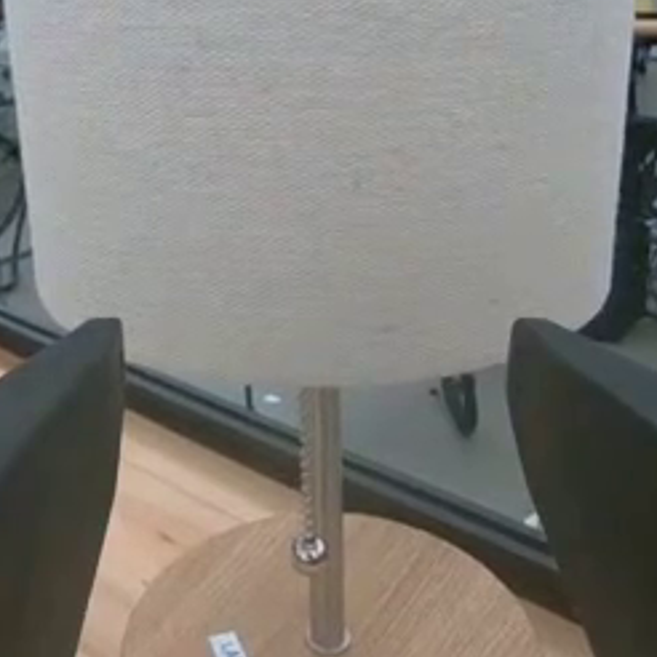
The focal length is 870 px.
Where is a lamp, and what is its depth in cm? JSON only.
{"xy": [316, 46], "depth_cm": 17.9}
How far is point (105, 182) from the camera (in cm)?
19.6
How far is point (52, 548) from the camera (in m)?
0.08
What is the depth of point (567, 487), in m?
0.09
